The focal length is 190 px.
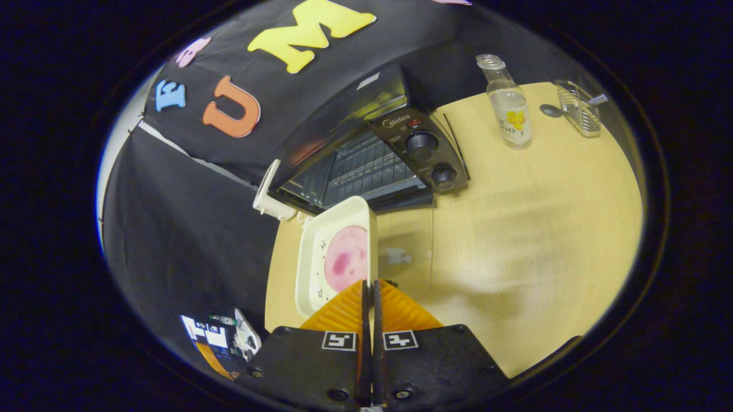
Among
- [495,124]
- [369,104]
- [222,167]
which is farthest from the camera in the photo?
[222,167]

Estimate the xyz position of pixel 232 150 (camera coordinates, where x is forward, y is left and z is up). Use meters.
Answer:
(0.557, 0.550, 0.275)

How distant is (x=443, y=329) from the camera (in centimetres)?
6.0

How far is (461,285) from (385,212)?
210mm

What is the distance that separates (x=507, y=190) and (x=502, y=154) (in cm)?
8.4

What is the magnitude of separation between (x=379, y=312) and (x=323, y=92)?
0.597 meters

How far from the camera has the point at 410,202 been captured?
1.054ft

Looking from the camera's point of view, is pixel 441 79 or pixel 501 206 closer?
pixel 501 206

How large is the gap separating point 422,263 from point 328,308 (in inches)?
8.43

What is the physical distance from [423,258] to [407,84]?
0.936 ft

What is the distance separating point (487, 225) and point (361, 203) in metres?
0.193

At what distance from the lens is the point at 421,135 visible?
0.594ft

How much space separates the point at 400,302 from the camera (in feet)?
0.333

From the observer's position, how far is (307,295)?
20.7 cm

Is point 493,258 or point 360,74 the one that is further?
point 360,74

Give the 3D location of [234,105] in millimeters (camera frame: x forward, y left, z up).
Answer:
(396, 460, 413)

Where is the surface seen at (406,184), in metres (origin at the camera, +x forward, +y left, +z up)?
(0.320, -0.069, 0.052)

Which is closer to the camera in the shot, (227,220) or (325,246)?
(325,246)

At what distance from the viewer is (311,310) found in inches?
7.40

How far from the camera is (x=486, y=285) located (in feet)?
0.633

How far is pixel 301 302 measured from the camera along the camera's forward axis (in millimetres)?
195

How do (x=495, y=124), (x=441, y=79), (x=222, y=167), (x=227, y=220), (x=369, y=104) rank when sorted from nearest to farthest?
(x=369, y=104) → (x=495, y=124) → (x=441, y=79) → (x=222, y=167) → (x=227, y=220)

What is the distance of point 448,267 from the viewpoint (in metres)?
0.244
